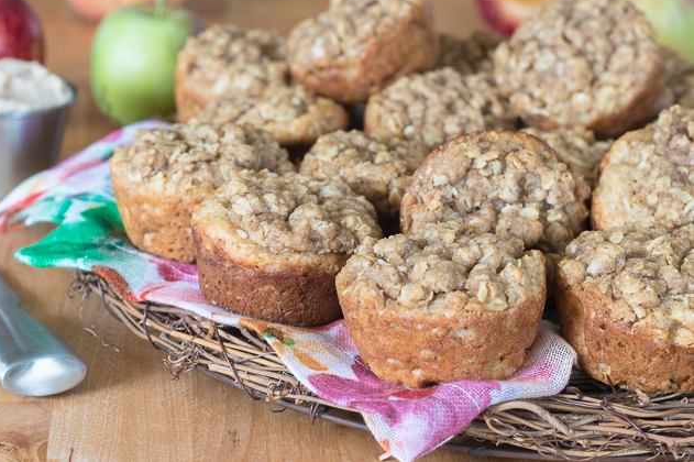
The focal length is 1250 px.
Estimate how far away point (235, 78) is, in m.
0.555
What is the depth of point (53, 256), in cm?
48.3
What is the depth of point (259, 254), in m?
0.435
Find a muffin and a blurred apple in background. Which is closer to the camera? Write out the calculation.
Muffin: pixel (443, 304), depth ≈ 40.0 cm
Blurred apple in background: pixel (139, 61), depth ≈ 64.6 cm
Depths: 40.0 < 64.6
Closer to the camera: muffin
